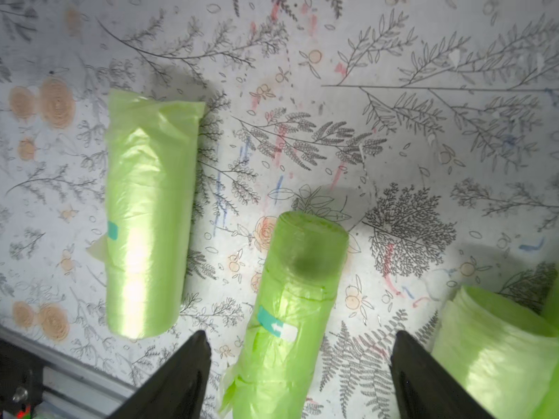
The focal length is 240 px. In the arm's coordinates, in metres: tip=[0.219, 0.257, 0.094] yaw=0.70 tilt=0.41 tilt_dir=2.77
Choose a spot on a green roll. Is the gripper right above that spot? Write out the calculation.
Green roll: at (267, 381)
Going straight down, the gripper lands at: (316, 294)
Error right in the image ≈ -0.031 m
Error up in the image ≈ -0.057 m
Image right, in the arm's axes = (cos(yaw), sin(yaw)) = (cos(0.70), sin(0.70)) = (0.765, 0.644)
Image up, in the arm's axes = (-sin(yaw), cos(yaw)) = (-0.644, 0.765)
Move = error right × image right + error up × image up = -0.031 × (0.765, 0.644) + (-0.057) × (-0.644, 0.765) = (0.013, -0.064) m
Goal = tip + move = (0.219, 0.257) + (0.013, -0.064) = (0.232, 0.193) m
Length of the move = √(0.013² + (-0.064)²) = 0.065 m
Lined up (within 0.02 m)? 0.065 ≥ 0.02, so no
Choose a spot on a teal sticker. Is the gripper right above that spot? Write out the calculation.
Teal sticker: at (111, 224)
Going straight down, the gripper lands at: (316, 294)
Error right in the image ≈ -0.136 m
Error up in the image ≈ 0.034 m
Image right, in the arm's axes = (cos(yaw), sin(yaw)) = (cos(0.70), sin(0.70)) = (0.765, 0.644)
Image up, in the arm's axes = (-sin(yaw), cos(yaw)) = (-0.644, 0.765)
Move = error right × image right + error up × image up = -0.136 × (0.765, 0.644) + 0.034 × (-0.644, 0.765) = (-0.126, -0.062) m
Goal = tip + move = (0.219, 0.257) + (-0.126, -0.062) = (0.093, 0.195) m
Length of the move = √((-0.126)² + (-0.062)²) = 0.140 m
Lined up (within 0.02 m)? 0.140 ≥ 0.02, so no
